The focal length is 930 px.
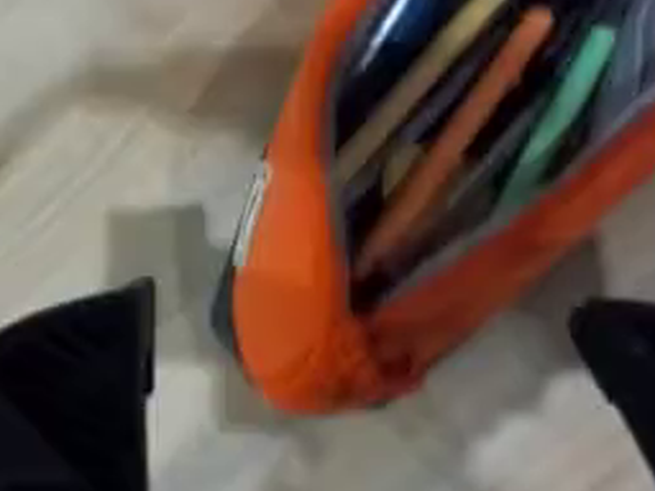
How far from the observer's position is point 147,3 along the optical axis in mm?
363

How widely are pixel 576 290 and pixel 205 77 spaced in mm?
167

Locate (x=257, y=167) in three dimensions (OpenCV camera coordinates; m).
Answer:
(-0.028, -0.031, 0.372)

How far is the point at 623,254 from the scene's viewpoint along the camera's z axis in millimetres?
388

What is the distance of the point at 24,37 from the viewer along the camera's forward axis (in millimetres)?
359

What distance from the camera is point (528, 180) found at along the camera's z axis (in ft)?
1.139

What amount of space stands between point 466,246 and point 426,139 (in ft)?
0.207

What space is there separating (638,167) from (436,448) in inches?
5.60

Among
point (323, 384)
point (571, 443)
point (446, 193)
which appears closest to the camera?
point (323, 384)

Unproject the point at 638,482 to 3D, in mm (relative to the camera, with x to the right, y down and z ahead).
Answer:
(120, 94, 396)

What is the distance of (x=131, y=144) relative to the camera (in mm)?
366

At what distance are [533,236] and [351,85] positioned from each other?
0.287ft

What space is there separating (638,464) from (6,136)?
283 millimetres

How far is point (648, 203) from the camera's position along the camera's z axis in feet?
1.273

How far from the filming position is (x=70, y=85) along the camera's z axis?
14.26 inches

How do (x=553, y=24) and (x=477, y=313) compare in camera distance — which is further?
(x=553, y=24)

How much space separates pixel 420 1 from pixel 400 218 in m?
0.080

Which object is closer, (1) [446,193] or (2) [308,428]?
(1) [446,193]

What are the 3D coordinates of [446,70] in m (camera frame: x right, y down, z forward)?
(0.041, -0.062, 0.347)

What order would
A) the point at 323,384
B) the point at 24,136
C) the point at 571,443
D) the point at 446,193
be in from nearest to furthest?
1. the point at 323,384
2. the point at 446,193
3. the point at 24,136
4. the point at 571,443

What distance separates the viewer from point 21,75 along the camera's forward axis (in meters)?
0.360

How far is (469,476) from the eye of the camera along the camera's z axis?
1.277 feet
